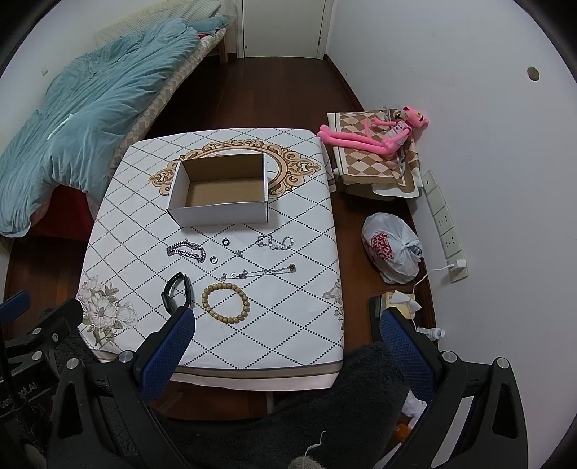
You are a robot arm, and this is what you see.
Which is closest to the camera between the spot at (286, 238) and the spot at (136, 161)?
Pretty sure it's the spot at (286, 238).
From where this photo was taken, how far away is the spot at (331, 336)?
14 inches.
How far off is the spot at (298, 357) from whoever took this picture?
Estimated at 13 inches.
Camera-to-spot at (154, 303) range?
Estimated at 14 inches.
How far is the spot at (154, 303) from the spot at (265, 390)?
Roughly 10 inches in a straight line.
